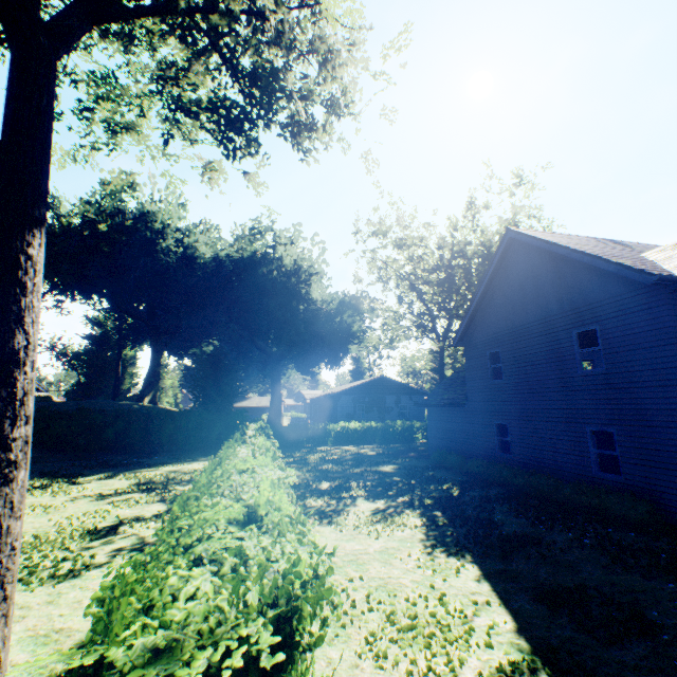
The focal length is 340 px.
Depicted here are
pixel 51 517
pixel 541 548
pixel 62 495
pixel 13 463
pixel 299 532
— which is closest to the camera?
pixel 299 532

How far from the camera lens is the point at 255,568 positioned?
7.29 feet

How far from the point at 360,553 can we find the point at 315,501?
4.52m

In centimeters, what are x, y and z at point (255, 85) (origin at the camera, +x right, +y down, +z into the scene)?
(-172, -524, 700)

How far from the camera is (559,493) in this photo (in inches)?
459

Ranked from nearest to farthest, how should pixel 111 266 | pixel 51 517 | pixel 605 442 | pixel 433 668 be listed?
pixel 433 668
pixel 51 517
pixel 605 442
pixel 111 266

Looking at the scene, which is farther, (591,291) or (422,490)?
(422,490)

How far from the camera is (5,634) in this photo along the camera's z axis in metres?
3.52

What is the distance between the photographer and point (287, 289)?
36031 mm

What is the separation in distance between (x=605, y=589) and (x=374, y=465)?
13.7 m

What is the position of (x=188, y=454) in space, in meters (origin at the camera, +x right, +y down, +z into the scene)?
(-10.90, 8.44, 24.66)

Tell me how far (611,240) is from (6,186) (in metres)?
21.9

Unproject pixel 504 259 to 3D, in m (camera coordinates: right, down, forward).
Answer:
(8.08, -3.85, 16.53)

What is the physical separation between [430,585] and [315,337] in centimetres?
3599

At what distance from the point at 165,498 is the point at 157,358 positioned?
3854 centimetres

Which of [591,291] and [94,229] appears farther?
[94,229]

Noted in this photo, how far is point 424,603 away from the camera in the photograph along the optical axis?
19.4 feet

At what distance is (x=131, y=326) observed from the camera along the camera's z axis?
4862 cm

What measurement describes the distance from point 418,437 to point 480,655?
1117 inches

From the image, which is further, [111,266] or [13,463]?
[111,266]

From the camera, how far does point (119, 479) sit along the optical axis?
643 inches

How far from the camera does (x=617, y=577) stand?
673cm

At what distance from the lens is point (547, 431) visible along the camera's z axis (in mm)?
13727
